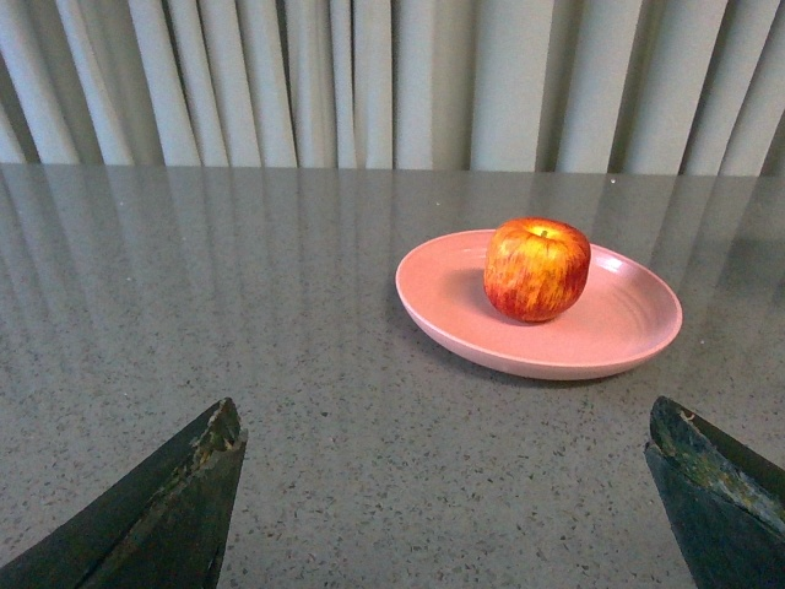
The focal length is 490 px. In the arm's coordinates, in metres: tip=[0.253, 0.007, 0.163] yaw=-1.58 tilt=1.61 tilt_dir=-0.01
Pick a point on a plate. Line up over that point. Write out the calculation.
Plate: at (622, 322)
Going straight down, the gripper lands: below the picture
Gap right in the picture ≈ 0.159 m
Gap up in the picture ≈ 0.220 m
Picture right, in the arm's axes = (cos(yaw), sin(yaw)) = (cos(-1.58), sin(-1.58)) = (-0.009, -1.000)
Picture up, in the arm's axes = (-sin(yaw), cos(yaw)) = (1.000, -0.009)
Move = gap right · picture right + gap up · picture up = 0.159 · (-0.009, -1.000) + 0.220 · (1.000, -0.009) = (0.219, -0.161) m
New position = tip + move = (0.253, 0.007) + (0.219, -0.161) = (0.472, -0.154) m
Length of the move = √(0.219² + (-0.161)²) = 0.272 m
Already lined up (within 0.02 m)? 0.272 ≥ 0.02, so no
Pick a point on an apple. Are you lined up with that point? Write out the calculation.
Apple: at (537, 257)
Going straight down, the gripper lands: below the picture
Gap right in the picture ≈ 0.084 m
Gap up in the picture ≈ 0.205 m
Picture right, in the arm's axes = (cos(yaw), sin(yaw)) = (cos(-1.58), sin(-1.58)) = (-0.009, -1.000)
Picture up, in the arm's axes = (-sin(yaw), cos(yaw)) = (1.000, -0.009)
Move = gap right · picture right + gap up · picture up = 0.084 · (-0.009, -1.000) + 0.205 · (1.000, -0.009) = (0.204, -0.086) m
New position = tip + move = (0.253, 0.007) + (0.204, -0.086) = (0.457, -0.079) m
Length of the move = √(0.204² + (-0.086)²) = 0.221 m
Lined up (within 0.02 m)? 0.221 ≥ 0.02, so no
